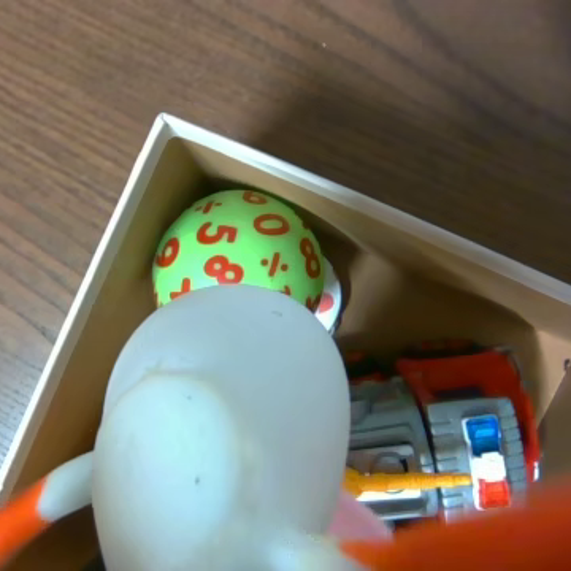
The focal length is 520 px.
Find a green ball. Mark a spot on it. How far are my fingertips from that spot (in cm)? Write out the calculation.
Where the fingertips would meet: pixel (213, 472), depth ≈ 9.5 cm
Green ball: pixel (238, 240), depth ≈ 17.4 cm
Ahead = object depth - fingertip depth = 17.4 - 9.5 = 7.9 cm
Right of the fingertips ≈ 0.8 cm
Down from the fingertips ≈ -4.9 cm
Straight-line distance = √(ahead² + right² + down²) = √(7.9² + 0.8² + (-4.9)²) = 9.3 cm
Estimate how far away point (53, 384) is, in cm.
16.4
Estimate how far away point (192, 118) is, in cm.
25.3
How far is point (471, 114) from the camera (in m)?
0.235
